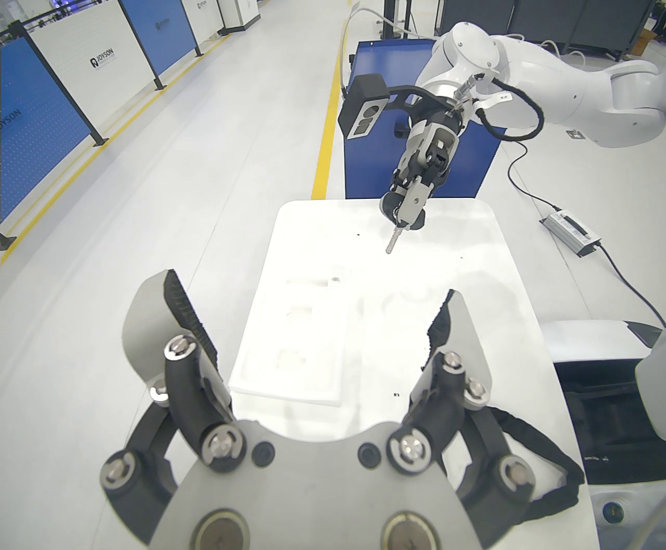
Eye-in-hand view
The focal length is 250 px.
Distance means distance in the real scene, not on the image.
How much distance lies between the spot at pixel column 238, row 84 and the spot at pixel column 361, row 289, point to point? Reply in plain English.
Between the spot at pixel column 238, row 84 and the spot at pixel column 361, row 289, the distance is 12.0 feet.

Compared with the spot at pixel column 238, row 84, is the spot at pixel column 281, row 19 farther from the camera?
yes

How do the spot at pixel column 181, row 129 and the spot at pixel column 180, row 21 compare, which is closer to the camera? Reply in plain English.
Of the spot at pixel column 181, row 129 and the spot at pixel column 180, row 21, the lower depth value goes to the spot at pixel column 181, row 129.

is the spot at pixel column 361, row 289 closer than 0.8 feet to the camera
no

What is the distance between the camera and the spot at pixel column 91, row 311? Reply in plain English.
Seen from the camera, the spot at pixel column 91, row 311 lies at a depth of 4.4 feet.

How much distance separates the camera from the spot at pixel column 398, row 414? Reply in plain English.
The spot at pixel column 398, row 414 is at a depth of 1.4 feet.

